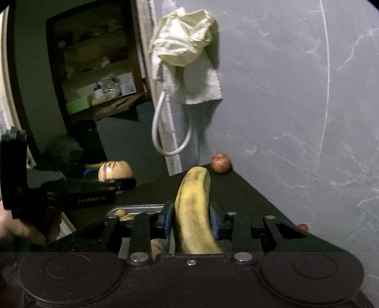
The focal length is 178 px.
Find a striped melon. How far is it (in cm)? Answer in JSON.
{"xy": [115, 170], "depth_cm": 24.8}
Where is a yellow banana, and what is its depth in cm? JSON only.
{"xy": [194, 213], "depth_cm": 11.8}
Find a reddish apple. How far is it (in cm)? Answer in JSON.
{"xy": [220, 163], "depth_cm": 56.1}
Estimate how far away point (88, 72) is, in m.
1.569
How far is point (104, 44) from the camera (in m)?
1.470
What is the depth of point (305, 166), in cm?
30.6
